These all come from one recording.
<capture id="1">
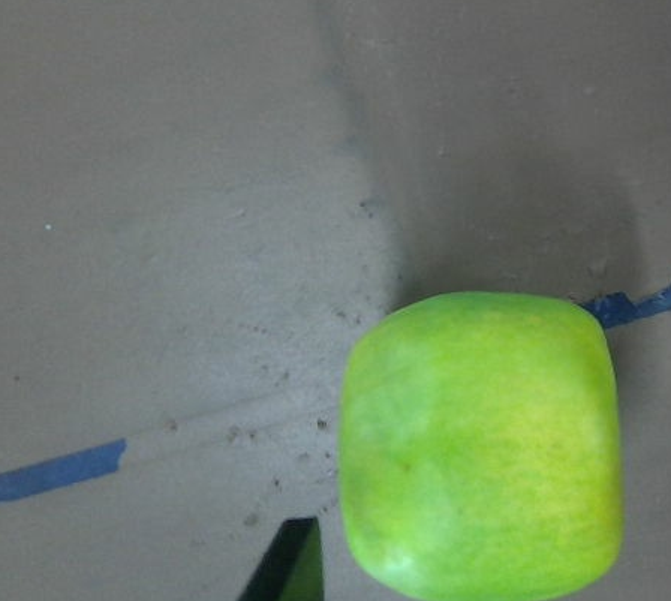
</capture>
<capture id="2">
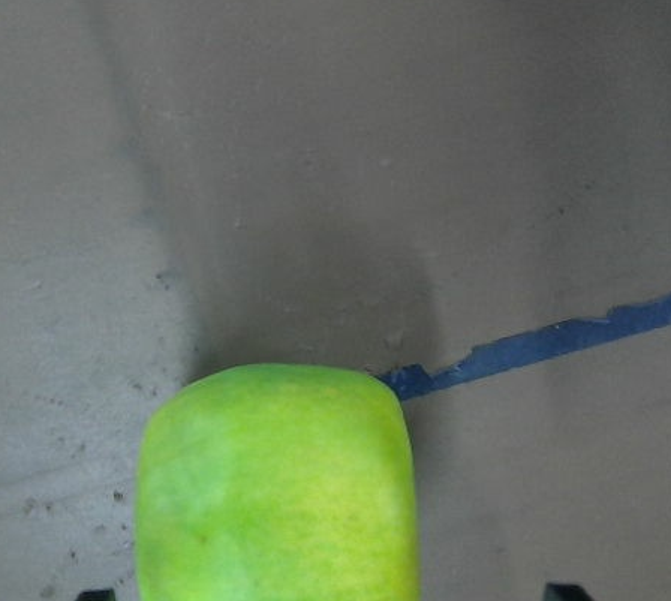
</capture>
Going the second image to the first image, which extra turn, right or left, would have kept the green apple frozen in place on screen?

right

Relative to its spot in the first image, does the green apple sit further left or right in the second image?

left

